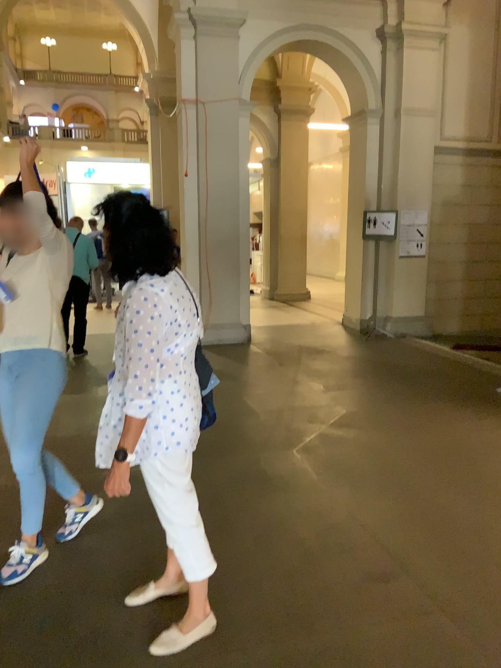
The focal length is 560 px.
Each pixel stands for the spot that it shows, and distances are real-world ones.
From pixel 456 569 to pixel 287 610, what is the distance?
0.83 m

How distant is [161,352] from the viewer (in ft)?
5.94

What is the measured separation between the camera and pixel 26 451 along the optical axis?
2465 mm

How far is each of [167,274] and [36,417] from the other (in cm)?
102

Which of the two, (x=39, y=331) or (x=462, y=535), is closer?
(x=39, y=331)

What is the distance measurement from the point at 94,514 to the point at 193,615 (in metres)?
1.09

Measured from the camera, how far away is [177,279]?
1.89 m

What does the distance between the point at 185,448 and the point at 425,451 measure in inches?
93.8

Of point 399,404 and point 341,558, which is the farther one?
point 399,404

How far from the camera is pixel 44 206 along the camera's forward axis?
2.24 metres

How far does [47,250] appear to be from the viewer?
2.29 m

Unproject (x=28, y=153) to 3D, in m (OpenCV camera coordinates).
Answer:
(-0.89, -0.71, 2.23)

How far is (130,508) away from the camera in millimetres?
3092

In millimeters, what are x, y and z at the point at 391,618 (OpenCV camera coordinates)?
(543, 1113, 2164)

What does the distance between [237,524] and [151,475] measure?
44.3 inches

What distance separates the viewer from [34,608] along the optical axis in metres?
2.24

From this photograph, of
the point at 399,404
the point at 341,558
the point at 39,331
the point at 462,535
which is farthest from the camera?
the point at 399,404

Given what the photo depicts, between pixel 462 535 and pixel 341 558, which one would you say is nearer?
pixel 341 558

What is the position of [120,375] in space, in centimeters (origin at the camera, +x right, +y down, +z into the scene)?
(-42, 14, 178)

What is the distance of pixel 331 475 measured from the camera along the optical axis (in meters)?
3.46

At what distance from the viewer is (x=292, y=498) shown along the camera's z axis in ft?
10.4

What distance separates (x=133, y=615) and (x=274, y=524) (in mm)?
919

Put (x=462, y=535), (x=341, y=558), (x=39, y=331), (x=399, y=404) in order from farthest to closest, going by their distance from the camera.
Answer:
(x=399, y=404), (x=462, y=535), (x=341, y=558), (x=39, y=331)
